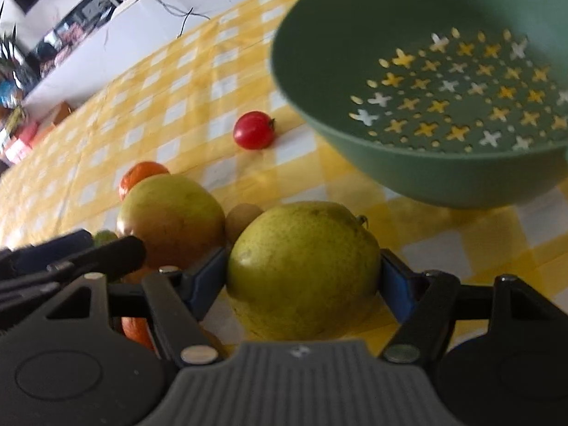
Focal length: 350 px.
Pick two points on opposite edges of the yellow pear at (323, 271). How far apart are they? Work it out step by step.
Physical size ≈ 5.4 cm
Opposite edges: (227, 271), (380, 271)
Size in the image = 380 − 227 = 153 px
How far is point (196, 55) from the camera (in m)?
0.403
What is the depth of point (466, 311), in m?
0.083
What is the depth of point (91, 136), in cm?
42.0
